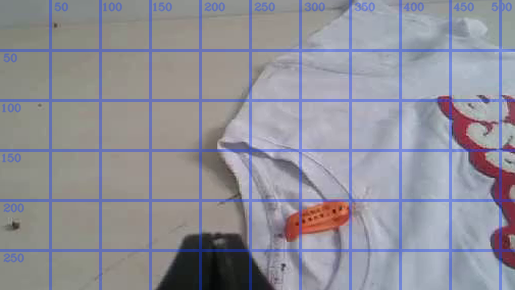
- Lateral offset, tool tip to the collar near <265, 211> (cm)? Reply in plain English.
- 4.2 cm right, roughly.
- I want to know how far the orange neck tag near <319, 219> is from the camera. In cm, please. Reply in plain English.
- Its depth is about 35.1 cm.
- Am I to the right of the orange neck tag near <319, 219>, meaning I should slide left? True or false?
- False
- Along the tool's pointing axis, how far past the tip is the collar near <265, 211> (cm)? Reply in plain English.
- The collar near <265, 211>: 23.0 cm.
